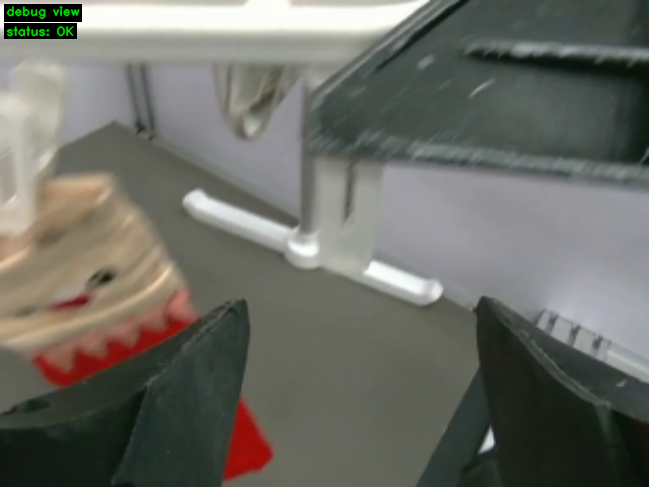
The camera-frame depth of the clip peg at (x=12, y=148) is 14.3 cm.
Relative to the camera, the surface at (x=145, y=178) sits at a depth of 78.3 cm.
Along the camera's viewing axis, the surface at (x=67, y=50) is 11.9 cm out.
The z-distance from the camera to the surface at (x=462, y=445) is 52.8 cm.
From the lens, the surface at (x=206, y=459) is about 11.2 cm away.
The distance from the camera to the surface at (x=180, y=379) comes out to 9.7 cm.
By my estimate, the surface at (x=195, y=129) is 84.8 cm from the camera.
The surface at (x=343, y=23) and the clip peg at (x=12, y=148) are 9.9 cm apart.
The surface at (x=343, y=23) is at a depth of 10.2 cm.
